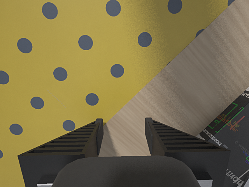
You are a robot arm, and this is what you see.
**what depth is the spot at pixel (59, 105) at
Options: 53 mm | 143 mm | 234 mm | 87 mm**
143 mm

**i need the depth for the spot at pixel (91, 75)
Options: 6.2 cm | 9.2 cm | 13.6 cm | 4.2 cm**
13.6 cm

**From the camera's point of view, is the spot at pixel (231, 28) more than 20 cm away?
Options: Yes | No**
No

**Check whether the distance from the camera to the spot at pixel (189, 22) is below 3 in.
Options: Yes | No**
No

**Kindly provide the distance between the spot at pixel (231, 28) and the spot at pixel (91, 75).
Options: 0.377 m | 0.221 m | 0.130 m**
0.130 m

